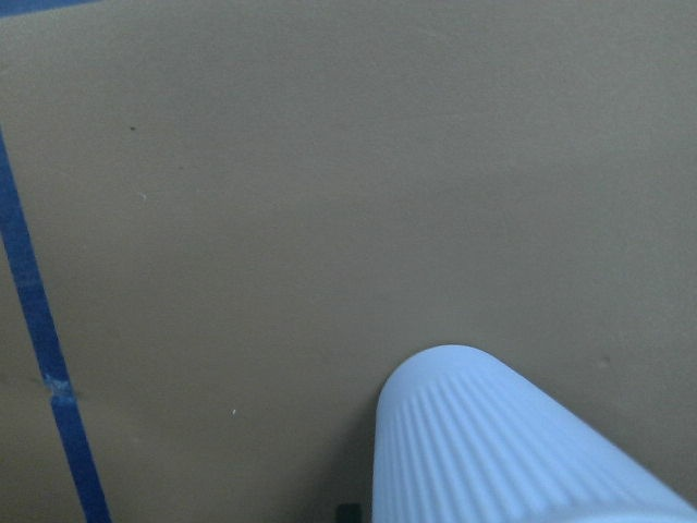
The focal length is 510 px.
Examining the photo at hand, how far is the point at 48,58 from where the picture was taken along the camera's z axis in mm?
168

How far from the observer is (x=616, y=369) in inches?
7.64

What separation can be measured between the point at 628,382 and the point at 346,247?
0.121 m

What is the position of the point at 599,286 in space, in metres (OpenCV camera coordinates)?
(0.093, 0.008, 0.188)

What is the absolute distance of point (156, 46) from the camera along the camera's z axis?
0.552 feet

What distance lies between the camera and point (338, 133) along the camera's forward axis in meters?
0.175

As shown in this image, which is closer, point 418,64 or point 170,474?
point 418,64

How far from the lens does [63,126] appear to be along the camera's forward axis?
0.172 meters

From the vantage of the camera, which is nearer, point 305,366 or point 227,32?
point 227,32

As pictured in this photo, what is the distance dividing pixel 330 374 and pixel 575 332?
94 millimetres

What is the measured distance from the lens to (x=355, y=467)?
198 millimetres

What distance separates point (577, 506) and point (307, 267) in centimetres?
11.9

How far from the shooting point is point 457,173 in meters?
0.179

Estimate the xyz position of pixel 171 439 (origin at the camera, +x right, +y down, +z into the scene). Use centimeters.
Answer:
(-6.8, 6.7, 19.3)

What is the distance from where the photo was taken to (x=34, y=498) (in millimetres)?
196

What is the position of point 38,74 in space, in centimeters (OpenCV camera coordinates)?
(-10.4, -6.3, 16.9)

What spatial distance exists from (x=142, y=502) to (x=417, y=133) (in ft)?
0.575

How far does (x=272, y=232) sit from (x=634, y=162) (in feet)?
0.430

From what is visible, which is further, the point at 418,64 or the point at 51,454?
the point at 51,454

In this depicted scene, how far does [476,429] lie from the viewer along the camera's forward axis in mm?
119

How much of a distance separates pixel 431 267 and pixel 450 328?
0.96 inches
